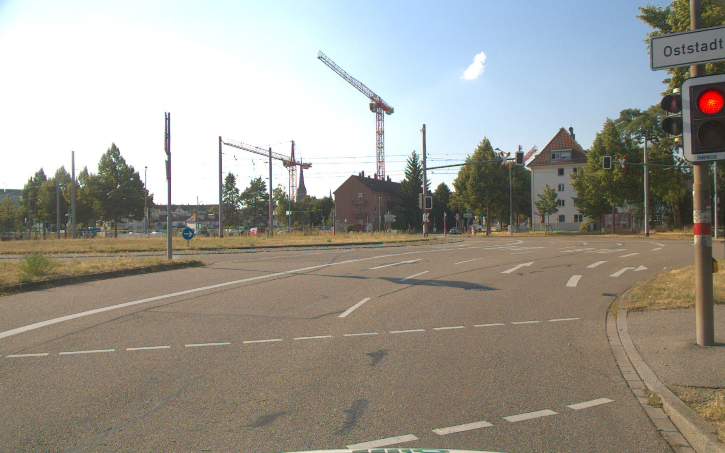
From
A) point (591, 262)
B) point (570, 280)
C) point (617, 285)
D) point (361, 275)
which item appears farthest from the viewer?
point (591, 262)

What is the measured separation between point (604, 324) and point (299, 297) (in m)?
6.00

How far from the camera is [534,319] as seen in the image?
9958 mm

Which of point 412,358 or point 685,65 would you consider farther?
point 685,65

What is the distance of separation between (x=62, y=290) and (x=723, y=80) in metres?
17.0

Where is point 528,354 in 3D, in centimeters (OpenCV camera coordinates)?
(190, 149, 725)

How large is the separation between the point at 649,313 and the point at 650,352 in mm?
3152

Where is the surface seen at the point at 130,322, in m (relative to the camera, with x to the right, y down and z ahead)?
(-3.66, 1.47, 9.37)

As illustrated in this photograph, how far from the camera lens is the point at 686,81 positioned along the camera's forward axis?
658 inches

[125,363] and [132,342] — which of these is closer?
[125,363]

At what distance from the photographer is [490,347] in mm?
7616

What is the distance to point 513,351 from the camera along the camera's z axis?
7.45 meters

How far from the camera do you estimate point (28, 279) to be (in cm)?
1407

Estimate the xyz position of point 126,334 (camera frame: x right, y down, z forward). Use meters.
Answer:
(-3.35, 1.47, 8.44)

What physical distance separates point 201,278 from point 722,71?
14.9 meters

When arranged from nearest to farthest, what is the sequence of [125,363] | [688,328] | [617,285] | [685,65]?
[125,363]
[685,65]
[688,328]
[617,285]

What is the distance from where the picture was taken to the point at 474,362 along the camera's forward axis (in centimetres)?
681

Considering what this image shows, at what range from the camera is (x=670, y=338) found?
318 inches

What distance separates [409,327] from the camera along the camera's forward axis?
29.7 ft

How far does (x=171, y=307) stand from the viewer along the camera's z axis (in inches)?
437

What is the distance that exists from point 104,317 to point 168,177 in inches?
478

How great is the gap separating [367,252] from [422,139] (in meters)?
21.5

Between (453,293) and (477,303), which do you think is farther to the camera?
(453,293)
